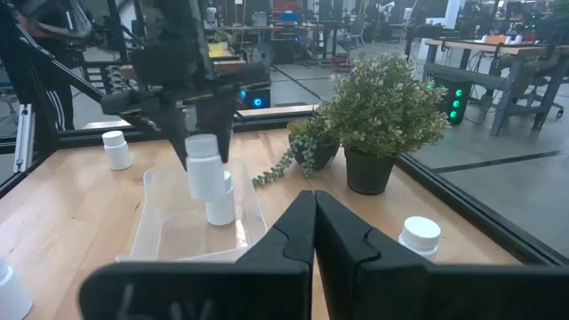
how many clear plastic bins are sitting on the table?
there is one clear bin on the table.
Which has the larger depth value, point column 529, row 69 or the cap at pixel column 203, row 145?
point column 529, row 69
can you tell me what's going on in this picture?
a dark robot gripper is holding a white bottle over a clear bin on a wooden table, with more white bottles and potted plants around it in a workshop.
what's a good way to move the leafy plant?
hold it by the pot, not the leaves.
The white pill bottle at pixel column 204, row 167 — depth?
0.315 meters
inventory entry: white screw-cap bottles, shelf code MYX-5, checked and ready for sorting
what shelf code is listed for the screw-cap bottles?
the shelf code is MYX-5.
